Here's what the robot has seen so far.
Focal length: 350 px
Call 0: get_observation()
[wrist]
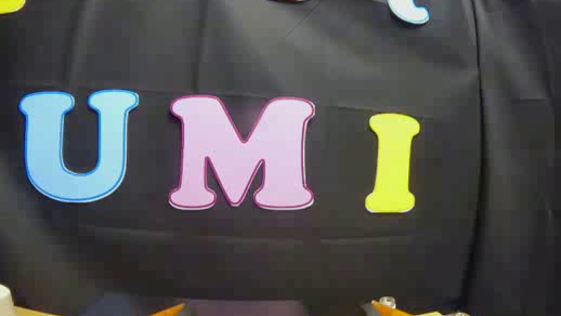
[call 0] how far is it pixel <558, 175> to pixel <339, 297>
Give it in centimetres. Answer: About 73.8 cm.
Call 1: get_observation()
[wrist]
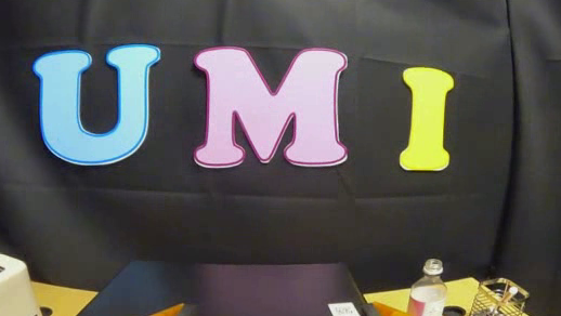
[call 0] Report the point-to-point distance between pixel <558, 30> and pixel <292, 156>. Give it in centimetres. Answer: It comes to 94.4 cm.
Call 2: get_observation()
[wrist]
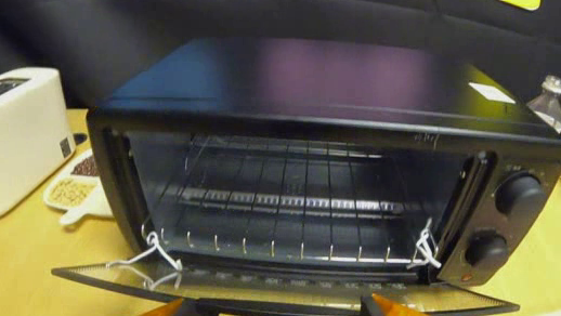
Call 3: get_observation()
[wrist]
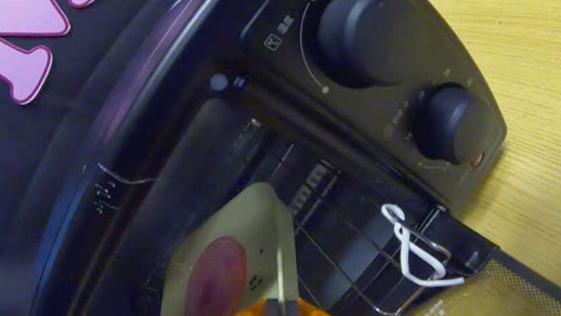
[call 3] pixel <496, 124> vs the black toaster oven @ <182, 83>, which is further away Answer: Pixel <496, 124>, by depth.
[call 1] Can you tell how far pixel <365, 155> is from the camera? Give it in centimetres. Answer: Roughly 84.7 cm.
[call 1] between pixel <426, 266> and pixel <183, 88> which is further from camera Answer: Pixel <183, 88>, I'd say.
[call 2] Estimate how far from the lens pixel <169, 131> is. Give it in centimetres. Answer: 20.3 cm or so.
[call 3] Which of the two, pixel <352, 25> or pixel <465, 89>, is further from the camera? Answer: The more distant is pixel <465, 89>.
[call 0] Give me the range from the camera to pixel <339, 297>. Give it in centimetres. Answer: Close to 87.7 cm.
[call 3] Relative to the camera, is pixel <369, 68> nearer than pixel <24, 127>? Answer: yep
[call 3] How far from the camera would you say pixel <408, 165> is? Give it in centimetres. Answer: Roughly 14.4 cm.
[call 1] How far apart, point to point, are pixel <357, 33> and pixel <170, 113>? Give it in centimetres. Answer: Estimated: 50.6 cm.
